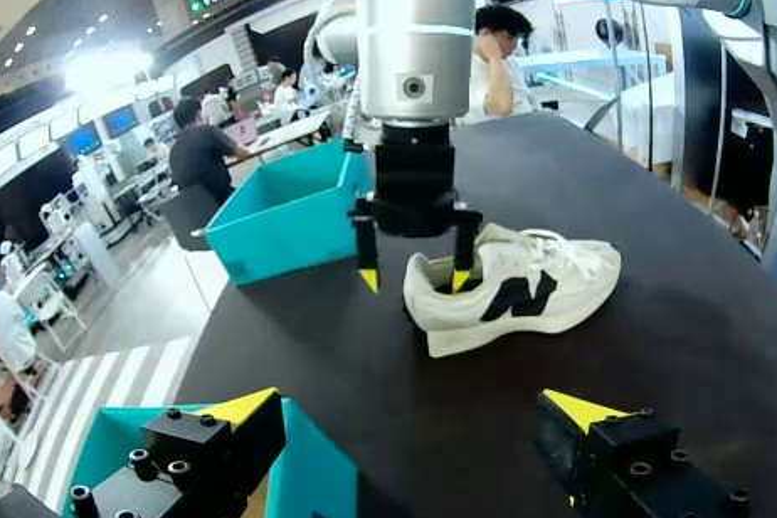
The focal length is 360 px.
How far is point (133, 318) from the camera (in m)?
2.305
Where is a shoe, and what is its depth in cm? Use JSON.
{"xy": [540, 281], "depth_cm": 39.2}
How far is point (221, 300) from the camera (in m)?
0.662
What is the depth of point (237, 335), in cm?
56.0
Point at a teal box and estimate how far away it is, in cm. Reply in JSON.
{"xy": [286, 222], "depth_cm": 61.4}
